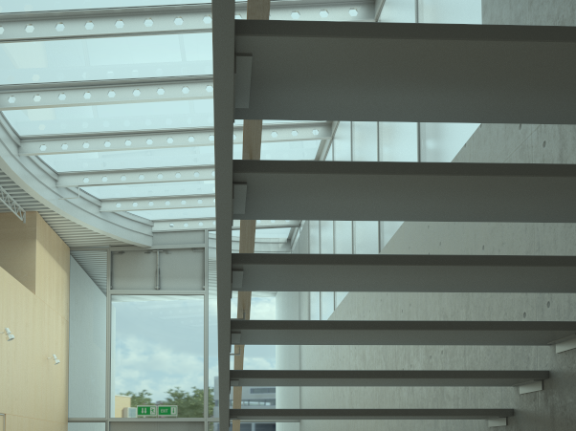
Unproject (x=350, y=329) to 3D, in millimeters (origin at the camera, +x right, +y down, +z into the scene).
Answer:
(257, 462, 3319)

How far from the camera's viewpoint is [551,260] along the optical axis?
2955 millimetres

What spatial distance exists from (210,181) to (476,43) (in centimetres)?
1275

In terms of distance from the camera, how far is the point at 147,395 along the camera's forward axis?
16.1 meters

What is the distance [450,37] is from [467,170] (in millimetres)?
540

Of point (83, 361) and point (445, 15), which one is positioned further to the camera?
point (83, 361)

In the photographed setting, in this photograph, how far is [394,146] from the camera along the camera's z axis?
310 inches

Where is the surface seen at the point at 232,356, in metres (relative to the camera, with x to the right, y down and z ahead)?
(-1.12, 2.86, 16.42)

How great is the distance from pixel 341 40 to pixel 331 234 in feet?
33.5

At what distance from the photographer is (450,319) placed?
556 cm

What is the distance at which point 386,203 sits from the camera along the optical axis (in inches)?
108

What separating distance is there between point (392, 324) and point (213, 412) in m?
13.3

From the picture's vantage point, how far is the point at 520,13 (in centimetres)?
459

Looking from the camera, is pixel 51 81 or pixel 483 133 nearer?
pixel 483 133

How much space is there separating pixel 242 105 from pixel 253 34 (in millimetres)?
374

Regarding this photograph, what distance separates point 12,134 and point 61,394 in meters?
5.81

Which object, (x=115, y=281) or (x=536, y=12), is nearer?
(x=536, y=12)

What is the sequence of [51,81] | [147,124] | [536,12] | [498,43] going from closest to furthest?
[498,43]
[536,12]
[51,81]
[147,124]

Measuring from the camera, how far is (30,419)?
41.6ft

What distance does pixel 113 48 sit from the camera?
961cm

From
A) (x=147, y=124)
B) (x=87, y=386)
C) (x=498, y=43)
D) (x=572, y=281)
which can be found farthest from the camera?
(x=87, y=386)

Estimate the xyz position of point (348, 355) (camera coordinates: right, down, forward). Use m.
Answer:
(0.76, 1.72, 9.97)

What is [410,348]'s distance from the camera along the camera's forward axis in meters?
6.67
